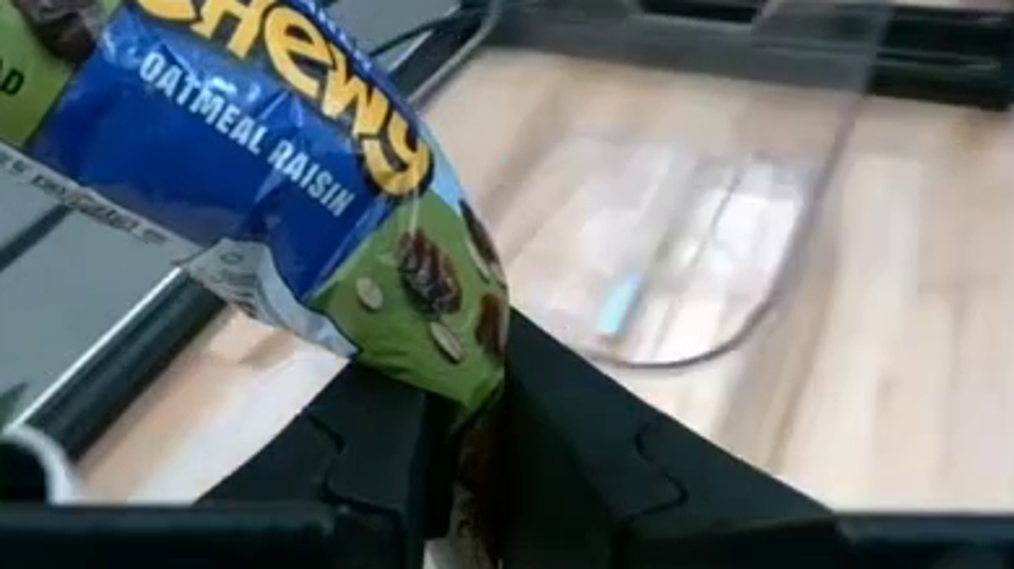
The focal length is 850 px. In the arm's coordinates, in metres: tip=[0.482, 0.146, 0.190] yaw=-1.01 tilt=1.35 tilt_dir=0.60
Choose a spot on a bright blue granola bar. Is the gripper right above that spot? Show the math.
Bright blue granola bar: at (196, 66)
Spot straight below the gripper: (462, 350)
Gap right in the picture ≈ -0.019 m
Gap up in the picture ≈ -0.017 m, after correcting for the viewing angle (in raw pixels, the point is above the landing spot)
Picture right, in the arm's axes = (cos(yaw), sin(yaw)) = (cos(-1.01), sin(-1.01)) = (0.532, -0.847)
Picture up, in the arm's axes = (-sin(yaw), cos(yaw)) = (0.847, 0.532)
Move = gap right × picture right + gap up × picture up = -0.019 × (0.532, -0.847) + (-0.017) × (0.847, 0.532) = (-0.025, 0.007) m
Goal = tip + move = (0.482, 0.146) + (-0.025, 0.007) = (0.457, 0.153) m
Length of the move = √((-0.025)² + 0.007²) = 0.026 m
Lined up (within 0.02 m)? 0.026 ≥ 0.02, so no
